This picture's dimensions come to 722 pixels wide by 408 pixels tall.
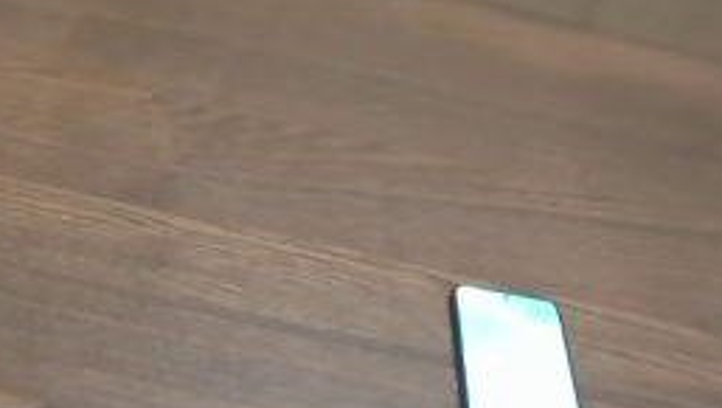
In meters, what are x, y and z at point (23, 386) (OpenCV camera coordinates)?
(-0.186, 0.101, 0.484)

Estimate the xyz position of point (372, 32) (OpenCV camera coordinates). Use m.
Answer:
(0.007, -0.154, 0.831)

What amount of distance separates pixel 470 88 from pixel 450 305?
25.5 centimetres

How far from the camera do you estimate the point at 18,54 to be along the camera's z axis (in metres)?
0.67

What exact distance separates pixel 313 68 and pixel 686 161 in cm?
33.5

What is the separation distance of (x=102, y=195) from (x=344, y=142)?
0.659 ft

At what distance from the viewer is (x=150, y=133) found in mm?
654

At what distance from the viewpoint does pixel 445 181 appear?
716mm

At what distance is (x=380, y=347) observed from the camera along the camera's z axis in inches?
22.91

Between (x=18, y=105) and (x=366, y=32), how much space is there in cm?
32.7

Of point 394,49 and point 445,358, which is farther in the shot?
point 394,49

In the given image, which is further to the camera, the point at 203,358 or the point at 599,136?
the point at 599,136

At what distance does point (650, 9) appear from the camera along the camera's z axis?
939mm

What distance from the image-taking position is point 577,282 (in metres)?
0.68

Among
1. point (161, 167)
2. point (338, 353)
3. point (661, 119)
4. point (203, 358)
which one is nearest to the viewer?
point (203, 358)

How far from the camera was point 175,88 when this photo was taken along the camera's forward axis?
69.7 cm

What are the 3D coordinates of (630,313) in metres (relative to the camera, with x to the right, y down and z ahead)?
(0.187, 0.077, 0.673)

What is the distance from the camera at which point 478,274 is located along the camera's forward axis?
654 millimetres

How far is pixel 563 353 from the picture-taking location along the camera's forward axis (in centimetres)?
61.7

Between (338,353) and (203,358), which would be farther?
(338,353)

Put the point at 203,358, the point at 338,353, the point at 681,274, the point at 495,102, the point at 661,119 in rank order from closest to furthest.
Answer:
1. the point at 203,358
2. the point at 338,353
3. the point at 681,274
4. the point at 495,102
5. the point at 661,119

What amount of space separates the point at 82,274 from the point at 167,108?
0.18m

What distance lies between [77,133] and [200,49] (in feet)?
0.50
